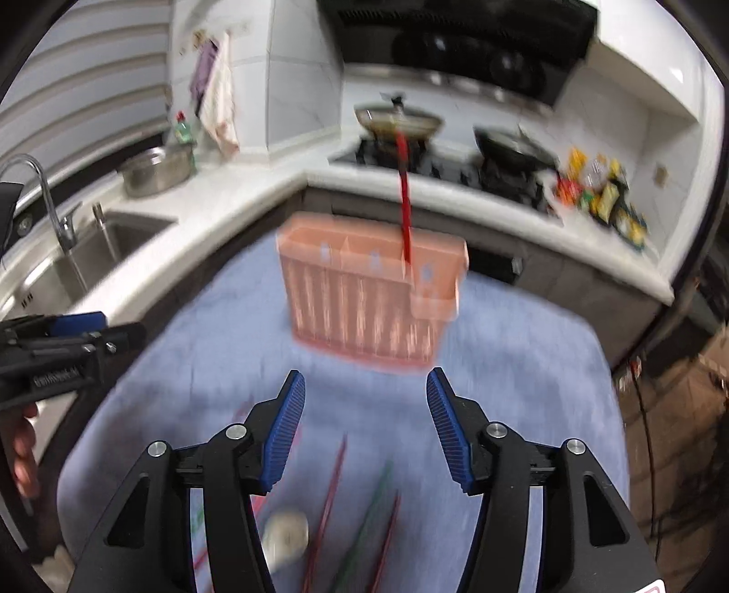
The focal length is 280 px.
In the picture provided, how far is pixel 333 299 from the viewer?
28.6 cm

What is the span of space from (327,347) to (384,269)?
0.146 m

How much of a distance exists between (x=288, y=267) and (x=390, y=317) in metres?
0.114

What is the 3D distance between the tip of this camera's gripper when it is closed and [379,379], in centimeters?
20.4

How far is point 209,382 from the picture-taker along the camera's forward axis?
0.963ft

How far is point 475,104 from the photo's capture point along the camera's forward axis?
90.4 cm

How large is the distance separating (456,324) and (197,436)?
369 millimetres

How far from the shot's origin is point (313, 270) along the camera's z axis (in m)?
0.267

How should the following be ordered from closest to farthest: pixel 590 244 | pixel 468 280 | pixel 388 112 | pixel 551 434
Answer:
pixel 551 434 < pixel 468 280 < pixel 590 244 < pixel 388 112

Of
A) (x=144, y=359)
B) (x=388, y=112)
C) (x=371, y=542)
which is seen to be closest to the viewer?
(x=371, y=542)

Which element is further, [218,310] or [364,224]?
[364,224]

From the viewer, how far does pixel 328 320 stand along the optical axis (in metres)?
0.309

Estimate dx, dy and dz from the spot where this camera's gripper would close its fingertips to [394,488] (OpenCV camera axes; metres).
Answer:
(0.026, 0.136, 0.098)

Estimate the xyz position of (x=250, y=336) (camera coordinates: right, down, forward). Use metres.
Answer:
(-0.154, 0.040, 0.354)

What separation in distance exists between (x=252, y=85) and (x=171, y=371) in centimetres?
79.4

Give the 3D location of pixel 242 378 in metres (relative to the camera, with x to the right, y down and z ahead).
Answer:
(-0.147, 0.085, 0.305)

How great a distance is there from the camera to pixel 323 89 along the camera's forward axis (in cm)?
87.0

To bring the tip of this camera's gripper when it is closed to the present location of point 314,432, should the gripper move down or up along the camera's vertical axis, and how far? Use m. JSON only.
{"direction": "down", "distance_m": 0.093}

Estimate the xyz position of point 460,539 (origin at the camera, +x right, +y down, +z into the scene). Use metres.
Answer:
(0.088, 0.218, 0.186)

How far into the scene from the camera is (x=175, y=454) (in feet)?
0.210

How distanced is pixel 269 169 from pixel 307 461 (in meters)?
0.774

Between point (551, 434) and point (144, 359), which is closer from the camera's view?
point (551, 434)

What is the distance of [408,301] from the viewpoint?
264mm

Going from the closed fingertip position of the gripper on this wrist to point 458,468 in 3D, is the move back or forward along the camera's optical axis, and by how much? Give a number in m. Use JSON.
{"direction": "back", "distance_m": 0.058}

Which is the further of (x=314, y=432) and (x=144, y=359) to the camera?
(x=144, y=359)

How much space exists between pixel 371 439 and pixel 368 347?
105mm

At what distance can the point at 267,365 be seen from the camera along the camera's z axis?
324 mm
